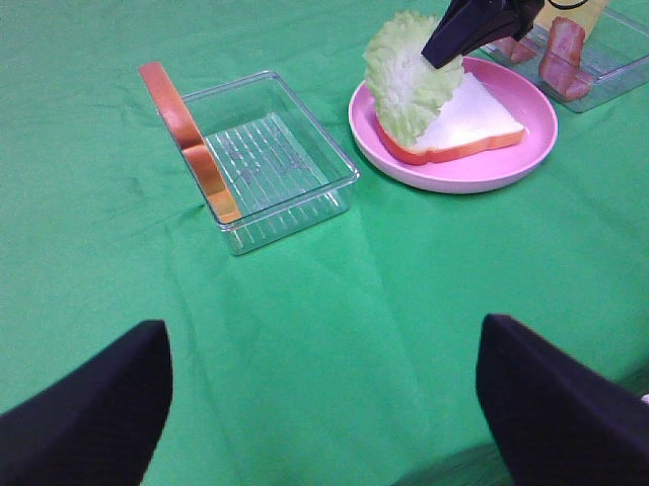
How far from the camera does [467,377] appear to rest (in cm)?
36.6

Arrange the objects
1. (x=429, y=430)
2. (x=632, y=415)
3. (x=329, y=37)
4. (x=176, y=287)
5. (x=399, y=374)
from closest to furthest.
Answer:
(x=632, y=415) < (x=429, y=430) < (x=399, y=374) < (x=176, y=287) < (x=329, y=37)

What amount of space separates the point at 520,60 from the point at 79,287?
546 millimetres

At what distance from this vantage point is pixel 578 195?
1.575ft

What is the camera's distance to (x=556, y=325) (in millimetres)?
392

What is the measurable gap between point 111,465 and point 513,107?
54.8 cm

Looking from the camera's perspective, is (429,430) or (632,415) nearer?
(632,415)

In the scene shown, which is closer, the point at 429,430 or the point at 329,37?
the point at 429,430

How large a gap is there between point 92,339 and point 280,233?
172mm

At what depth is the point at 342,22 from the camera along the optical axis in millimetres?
709

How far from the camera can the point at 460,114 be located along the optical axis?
1.707 ft

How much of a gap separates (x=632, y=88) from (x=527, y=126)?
15.9 centimetres

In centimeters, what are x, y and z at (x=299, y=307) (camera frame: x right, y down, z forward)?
(-1.9, 7.0, 40.7)

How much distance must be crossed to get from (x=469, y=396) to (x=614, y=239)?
0.207 m

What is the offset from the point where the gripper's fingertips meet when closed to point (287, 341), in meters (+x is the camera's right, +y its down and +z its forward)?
(-0.027, 0.062, 0.267)

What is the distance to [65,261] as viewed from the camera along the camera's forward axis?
1.459 ft

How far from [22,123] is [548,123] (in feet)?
1.885

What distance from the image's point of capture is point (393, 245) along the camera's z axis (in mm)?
446

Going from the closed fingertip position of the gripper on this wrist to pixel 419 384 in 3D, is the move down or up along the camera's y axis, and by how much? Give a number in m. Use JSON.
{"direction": "down", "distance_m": 0.087}

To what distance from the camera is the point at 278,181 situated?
50.2 centimetres

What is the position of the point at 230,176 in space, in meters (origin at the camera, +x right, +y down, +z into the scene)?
(-0.093, -0.045, 0.509)

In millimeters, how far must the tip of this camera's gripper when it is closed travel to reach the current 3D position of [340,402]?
255

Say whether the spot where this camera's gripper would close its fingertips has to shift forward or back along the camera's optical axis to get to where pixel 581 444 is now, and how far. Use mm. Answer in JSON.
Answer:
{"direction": "back", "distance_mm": 42}

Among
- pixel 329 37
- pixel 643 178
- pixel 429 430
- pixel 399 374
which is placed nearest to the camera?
pixel 429 430

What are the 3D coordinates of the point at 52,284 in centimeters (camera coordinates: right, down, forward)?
(-23.0, 5.4, 43.0)

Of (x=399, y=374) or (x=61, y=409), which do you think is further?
(x=399, y=374)

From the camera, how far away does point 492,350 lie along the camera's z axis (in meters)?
0.112
